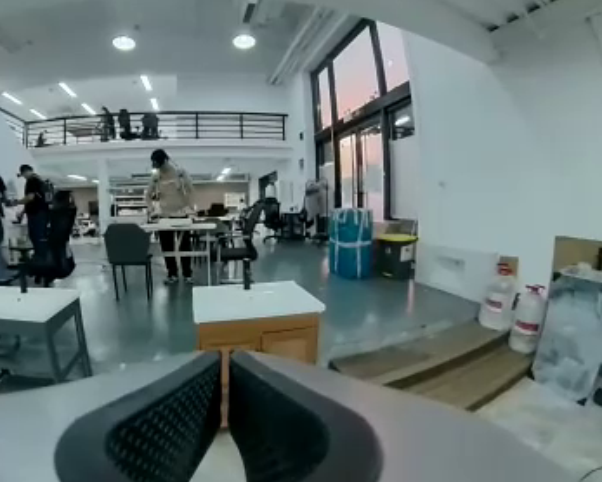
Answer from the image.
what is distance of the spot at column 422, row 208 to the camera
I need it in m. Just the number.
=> 3.44
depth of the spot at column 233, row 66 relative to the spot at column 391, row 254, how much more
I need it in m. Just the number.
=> 2.84
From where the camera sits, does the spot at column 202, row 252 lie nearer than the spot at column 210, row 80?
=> yep
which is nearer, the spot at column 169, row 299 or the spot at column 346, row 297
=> spot at column 169, row 299
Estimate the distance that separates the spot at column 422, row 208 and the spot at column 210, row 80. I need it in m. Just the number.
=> 6.22
